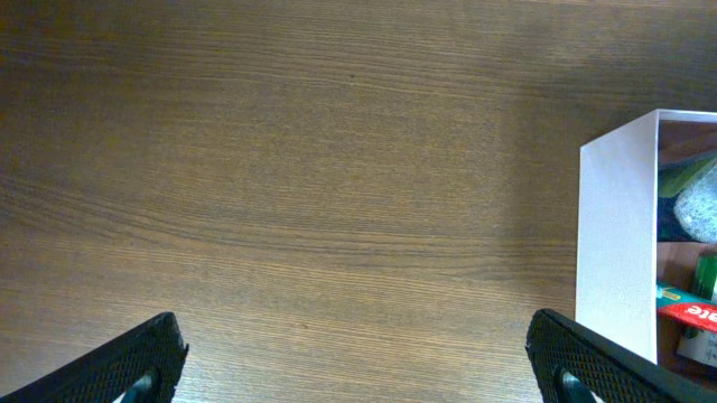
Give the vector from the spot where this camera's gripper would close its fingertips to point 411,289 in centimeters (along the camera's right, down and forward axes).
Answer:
(4.8, 4.5, 23.6)

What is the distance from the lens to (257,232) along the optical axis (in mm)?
348

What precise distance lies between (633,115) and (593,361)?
36.1cm

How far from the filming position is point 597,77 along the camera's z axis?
0.35 m

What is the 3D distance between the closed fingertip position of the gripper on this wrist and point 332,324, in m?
0.25

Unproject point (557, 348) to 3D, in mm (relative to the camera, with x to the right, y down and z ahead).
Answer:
(45, 33, 83)

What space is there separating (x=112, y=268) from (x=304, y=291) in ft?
0.63

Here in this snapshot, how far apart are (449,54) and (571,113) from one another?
130 mm

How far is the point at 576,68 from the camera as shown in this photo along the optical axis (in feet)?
1.15

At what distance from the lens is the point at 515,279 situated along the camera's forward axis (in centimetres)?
32.6

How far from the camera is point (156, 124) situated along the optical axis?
1.218 ft

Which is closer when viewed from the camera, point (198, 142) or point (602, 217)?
point (602, 217)

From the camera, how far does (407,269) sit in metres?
0.33

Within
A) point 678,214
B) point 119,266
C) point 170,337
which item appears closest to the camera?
point 170,337

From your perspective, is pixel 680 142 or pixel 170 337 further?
pixel 680 142

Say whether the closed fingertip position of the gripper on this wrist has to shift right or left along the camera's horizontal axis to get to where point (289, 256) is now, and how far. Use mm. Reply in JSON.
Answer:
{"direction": "left", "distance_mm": 65}

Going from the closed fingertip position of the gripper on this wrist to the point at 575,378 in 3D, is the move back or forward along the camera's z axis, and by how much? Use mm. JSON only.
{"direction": "back", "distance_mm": 17}

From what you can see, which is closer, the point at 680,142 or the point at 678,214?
the point at 678,214

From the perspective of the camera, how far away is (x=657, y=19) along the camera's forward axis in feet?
1.15

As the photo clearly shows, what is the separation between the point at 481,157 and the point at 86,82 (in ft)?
1.37

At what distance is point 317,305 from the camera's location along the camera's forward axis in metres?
0.34

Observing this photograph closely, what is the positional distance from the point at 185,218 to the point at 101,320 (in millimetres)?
126

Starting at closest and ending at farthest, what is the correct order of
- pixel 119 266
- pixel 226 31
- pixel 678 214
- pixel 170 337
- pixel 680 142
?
pixel 170 337 < pixel 678 214 < pixel 680 142 < pixel 119 266 < pixel 226 31

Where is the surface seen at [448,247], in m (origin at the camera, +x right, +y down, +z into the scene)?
(0.081, 0.042, 0.334)

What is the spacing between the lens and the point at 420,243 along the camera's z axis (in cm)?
33.6

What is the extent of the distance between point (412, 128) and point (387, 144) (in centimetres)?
3.0

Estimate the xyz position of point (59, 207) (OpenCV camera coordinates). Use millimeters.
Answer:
(-305, 5, 366)
